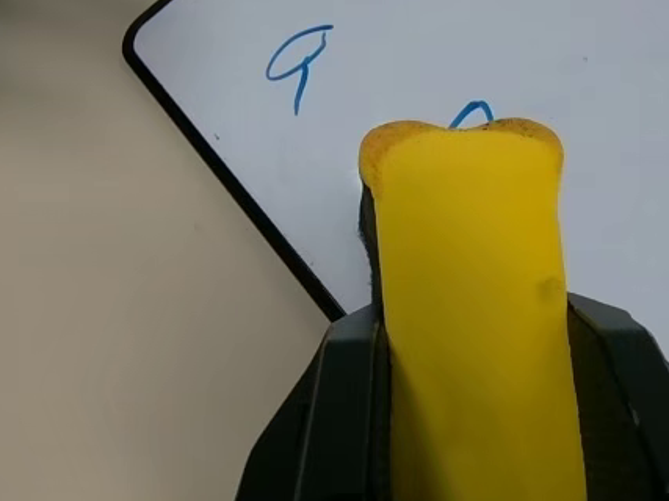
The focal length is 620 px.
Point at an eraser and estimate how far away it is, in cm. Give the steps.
Pixel: (475, 313)
Edges: (386, 335), (566, 322)
Apparent span = √((566 - 386)² + (335 - 322)²) = 180 px
True span ≈ 2.6 cm
Distance = focal length · true span / apparent span = 620 · 2.6 / 180 = 9.0 cm
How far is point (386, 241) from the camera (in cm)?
9.4
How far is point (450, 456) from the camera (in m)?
0.086
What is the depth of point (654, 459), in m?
0.063
